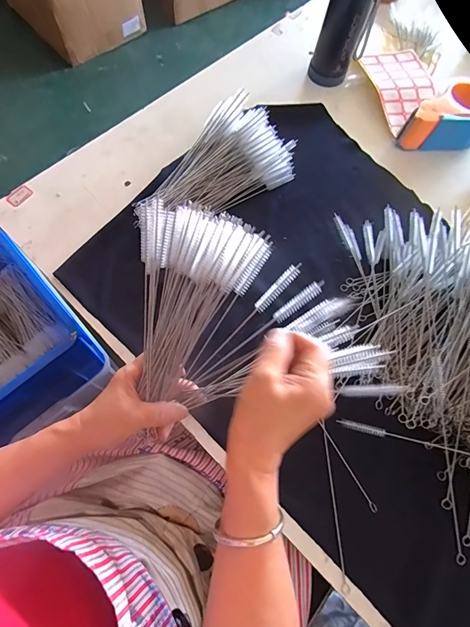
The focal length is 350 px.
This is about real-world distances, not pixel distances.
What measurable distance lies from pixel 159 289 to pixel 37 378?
447mm

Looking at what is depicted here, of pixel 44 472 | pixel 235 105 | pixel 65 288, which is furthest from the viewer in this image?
pixel 235 105

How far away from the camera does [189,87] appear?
628 millimetres

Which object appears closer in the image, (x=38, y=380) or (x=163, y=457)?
(x=163, y=457)

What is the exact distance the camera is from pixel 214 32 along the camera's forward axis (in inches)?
65.93

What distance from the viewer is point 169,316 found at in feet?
1.16

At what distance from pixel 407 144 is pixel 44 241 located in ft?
1.98

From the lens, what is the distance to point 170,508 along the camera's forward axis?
1.462 ft

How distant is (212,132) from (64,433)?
17.93 inches

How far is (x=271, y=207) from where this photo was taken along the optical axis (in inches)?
21.63

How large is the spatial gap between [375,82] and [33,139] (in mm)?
1392

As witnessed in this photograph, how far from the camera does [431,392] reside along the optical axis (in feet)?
1.42

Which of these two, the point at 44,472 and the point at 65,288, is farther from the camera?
the point at 65,288

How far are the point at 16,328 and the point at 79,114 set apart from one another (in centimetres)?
116.7

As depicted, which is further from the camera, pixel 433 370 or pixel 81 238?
pixel 81 238

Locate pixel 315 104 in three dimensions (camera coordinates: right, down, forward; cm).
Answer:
(13.8, -36.4, 63.1)

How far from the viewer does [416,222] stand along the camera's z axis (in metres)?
0.50

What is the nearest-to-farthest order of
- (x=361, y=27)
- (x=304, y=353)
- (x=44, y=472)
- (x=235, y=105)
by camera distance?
(x=304, y=353)
(x=44, y=472)
(x=235, y=105)
(x=361, y=27)

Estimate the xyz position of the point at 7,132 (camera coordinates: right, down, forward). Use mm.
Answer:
(-940, -745, 1410)

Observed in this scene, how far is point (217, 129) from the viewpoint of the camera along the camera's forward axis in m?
0.53

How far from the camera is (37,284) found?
75.2cm

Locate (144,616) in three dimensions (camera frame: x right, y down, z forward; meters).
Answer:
(-0.068, 0.227, 0.258)

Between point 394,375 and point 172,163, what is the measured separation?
453 mm
